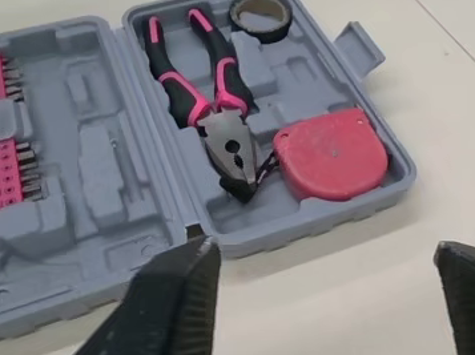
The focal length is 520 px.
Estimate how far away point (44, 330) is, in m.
0.24
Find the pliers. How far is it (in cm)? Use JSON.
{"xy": [220, 118], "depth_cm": 29.9}
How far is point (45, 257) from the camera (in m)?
0.25
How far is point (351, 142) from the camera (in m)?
0.29
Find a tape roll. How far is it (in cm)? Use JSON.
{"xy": [261, 16], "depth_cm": 36.0}
